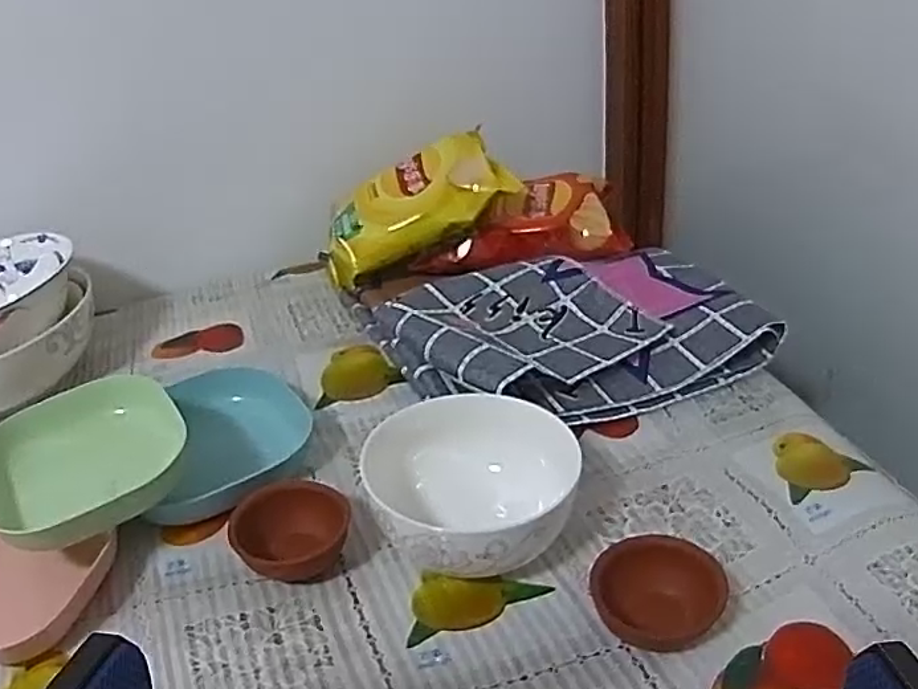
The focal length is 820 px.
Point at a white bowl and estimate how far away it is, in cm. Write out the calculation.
Pixel: (469, 478)
Opposite edges: (362, 485), (575, 485)
Size in the image = 575 - 362 = 213 px
Actual size ~ 11.7 cm
Depth = focal length * actual size / size in the image = 820 * 11.7 / 213 = 45.0 cm
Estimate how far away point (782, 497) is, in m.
0.480
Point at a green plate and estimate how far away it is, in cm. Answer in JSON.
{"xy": [86, 460], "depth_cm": 48.3}
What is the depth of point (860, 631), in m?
0.396
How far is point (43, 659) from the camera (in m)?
0.392
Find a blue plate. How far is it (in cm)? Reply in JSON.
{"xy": [249, 424], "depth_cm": 55.9}
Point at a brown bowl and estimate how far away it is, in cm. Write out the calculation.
Pixel: (661, 592)
Opposite edges: (591, 570), (720, 613)
Size in the image = sqrt((720 - 591)**2 + (613 - 570)**2) = 136 px
Actual size ~ 7.1 cm
Depth = focal length * actual size / size in the image = 820 * 7.1 / 136 = 42.8 cm
